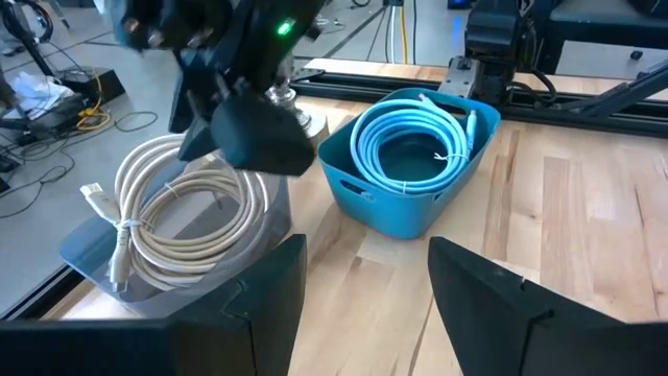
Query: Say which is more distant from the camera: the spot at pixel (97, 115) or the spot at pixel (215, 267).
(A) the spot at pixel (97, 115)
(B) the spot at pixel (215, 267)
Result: A
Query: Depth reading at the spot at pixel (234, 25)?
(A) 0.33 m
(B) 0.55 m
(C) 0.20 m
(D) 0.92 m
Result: C
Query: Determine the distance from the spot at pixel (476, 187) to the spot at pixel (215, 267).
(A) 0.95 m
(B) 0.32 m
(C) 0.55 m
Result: B
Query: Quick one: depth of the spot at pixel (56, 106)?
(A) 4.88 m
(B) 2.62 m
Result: B
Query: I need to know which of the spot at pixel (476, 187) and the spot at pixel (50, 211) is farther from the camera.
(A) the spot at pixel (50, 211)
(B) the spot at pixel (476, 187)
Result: A
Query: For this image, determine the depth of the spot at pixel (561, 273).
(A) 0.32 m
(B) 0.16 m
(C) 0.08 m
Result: A
